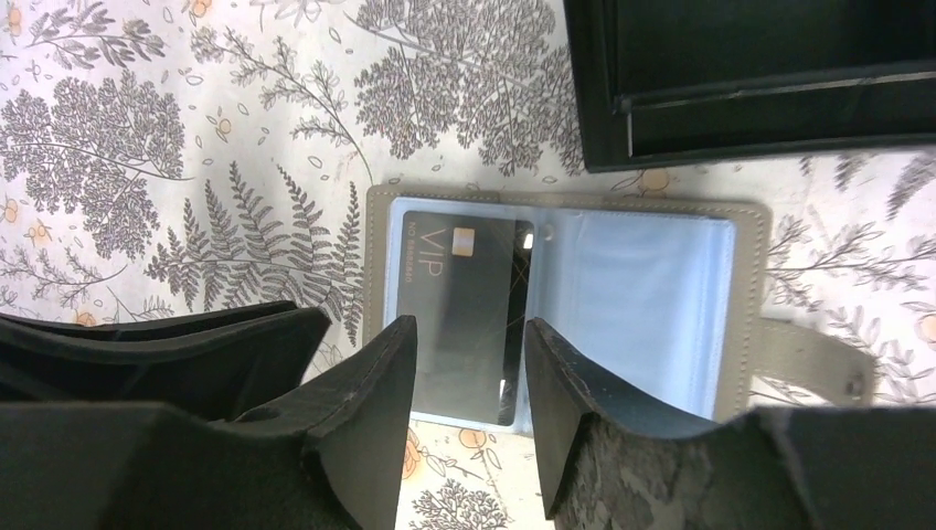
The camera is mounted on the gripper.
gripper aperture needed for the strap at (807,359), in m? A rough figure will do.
It's about 0.02 meters across.

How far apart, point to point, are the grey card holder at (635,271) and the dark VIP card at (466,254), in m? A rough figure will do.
Looks like 0.07 meters.

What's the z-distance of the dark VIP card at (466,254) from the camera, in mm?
193 millimeters or so.

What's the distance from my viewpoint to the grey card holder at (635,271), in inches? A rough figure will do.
7 inches or so.

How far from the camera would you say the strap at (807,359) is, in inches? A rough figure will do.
Roughly 7 inches.

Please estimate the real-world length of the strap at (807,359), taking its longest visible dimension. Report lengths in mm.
I make the strap at (807,359) about 41 millimeters.

